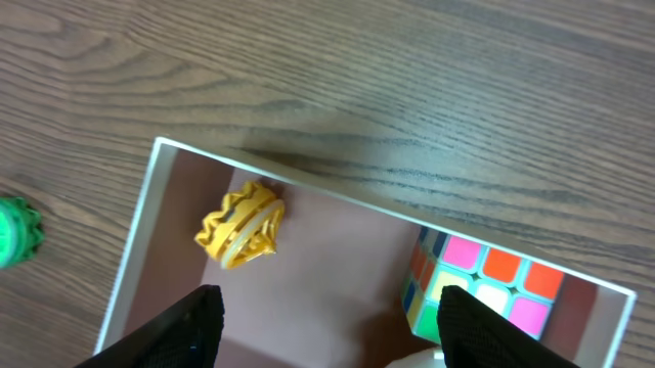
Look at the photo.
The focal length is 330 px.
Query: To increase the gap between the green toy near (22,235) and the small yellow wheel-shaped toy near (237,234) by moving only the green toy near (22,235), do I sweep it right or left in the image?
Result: left
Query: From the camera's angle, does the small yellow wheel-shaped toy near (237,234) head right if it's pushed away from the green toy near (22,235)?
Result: yes
